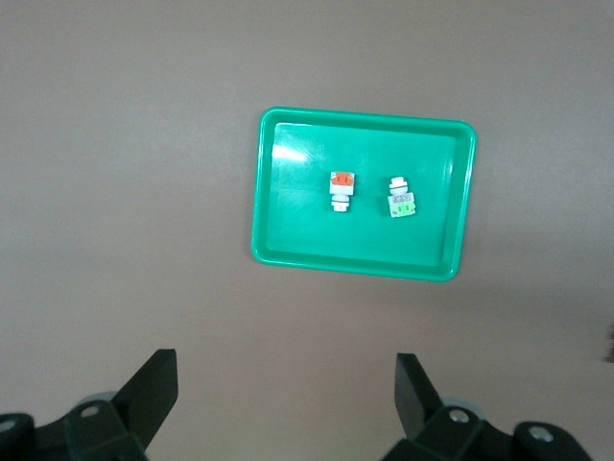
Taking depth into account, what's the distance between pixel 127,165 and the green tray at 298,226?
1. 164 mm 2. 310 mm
2
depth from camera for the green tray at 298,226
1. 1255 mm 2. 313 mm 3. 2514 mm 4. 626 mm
4
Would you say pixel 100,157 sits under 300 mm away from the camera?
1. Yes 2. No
2
